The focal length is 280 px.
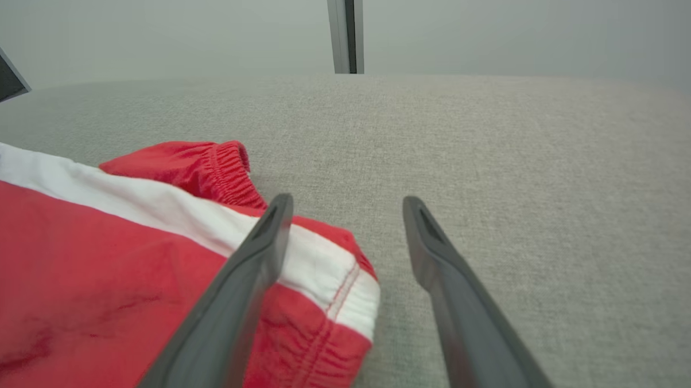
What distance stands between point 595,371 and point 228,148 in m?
0.201

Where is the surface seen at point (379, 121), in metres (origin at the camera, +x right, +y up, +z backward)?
(0.030, 0.065, -0.249)

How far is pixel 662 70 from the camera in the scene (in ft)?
1.701

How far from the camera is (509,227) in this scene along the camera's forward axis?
0.509 ft

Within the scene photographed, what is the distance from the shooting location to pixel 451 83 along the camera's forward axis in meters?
0.313

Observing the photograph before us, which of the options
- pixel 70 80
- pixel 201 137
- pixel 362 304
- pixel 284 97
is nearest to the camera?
pixel 362 304

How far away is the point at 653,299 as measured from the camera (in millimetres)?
121

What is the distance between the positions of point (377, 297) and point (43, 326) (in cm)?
13.4

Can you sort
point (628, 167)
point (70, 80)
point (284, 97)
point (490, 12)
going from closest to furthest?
point (628, 167), point (284, 97), point (490, 12), point (70, 80)

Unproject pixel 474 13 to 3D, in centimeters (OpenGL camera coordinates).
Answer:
(25.4, 35.6, -53.4)

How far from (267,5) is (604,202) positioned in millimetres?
668

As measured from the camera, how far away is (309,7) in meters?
0.576

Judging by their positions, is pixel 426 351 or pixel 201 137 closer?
pixel 426 351

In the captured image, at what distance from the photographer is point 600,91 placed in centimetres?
27.7

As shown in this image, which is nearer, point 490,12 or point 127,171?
point 127,171

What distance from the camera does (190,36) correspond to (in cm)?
65.6

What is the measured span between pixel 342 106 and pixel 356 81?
0.077 m

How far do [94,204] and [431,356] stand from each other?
0.171 meters

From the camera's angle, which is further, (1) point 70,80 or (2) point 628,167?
(1) point 70,80

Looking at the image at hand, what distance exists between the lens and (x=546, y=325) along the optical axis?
119 mm

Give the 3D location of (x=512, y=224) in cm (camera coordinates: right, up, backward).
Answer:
(9.4, -1.7, -15.6)

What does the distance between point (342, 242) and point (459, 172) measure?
118 millimetres

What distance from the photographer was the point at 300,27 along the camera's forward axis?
60.4cm
